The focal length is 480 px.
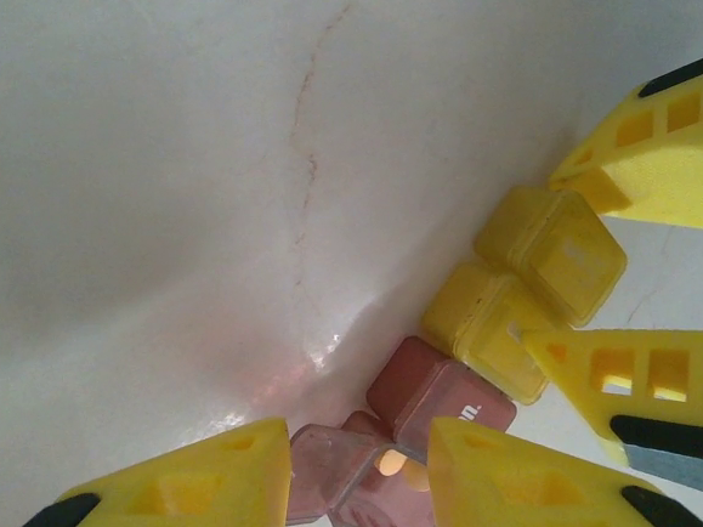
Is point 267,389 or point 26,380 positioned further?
point 267,389

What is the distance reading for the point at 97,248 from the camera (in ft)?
0.349

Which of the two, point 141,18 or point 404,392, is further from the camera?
point 404,392

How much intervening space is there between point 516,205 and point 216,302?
91 mm

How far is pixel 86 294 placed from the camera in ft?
0.355

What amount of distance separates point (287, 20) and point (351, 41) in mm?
17

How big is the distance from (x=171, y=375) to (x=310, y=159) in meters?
0.066

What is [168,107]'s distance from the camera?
0.344 ft

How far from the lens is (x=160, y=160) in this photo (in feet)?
0.351

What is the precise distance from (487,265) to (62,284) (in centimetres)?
11.3

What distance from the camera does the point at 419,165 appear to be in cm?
13.6

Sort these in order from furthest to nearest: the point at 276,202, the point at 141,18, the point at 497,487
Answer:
the point at 276,202, the point at 141,18, the point at 497,487

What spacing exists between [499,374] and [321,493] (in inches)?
2.34

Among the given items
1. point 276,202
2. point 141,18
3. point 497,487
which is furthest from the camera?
point 276,202

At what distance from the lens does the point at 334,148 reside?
4.87 inches

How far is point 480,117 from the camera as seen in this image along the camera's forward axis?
14.0cm

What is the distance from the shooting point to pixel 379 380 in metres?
0.144

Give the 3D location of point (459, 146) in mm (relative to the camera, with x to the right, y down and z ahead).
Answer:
(32, -34, 140)

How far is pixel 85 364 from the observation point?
0.112m

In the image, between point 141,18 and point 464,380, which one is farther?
point 464,380

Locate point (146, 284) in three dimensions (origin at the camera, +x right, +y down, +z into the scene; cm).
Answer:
(-4.9, 0.5, 11.3)

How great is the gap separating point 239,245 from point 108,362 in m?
0.042

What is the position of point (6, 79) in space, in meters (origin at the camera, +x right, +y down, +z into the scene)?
(-0.067, -0.036, 0.092)
